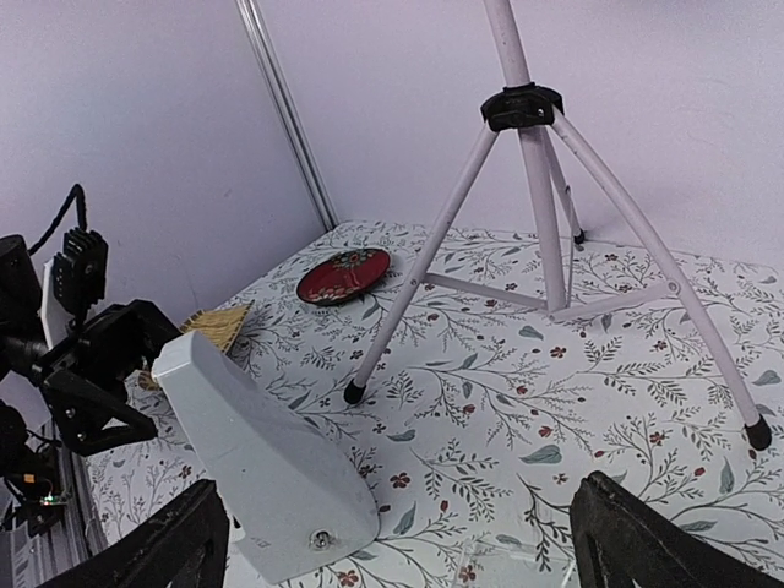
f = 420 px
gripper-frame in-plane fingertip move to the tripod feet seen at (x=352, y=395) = Left 4 cm, then down 19 cm.
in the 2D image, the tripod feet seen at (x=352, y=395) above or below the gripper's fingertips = Above.
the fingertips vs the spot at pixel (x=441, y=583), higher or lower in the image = Higher.
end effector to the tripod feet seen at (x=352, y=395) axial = 27 cm.
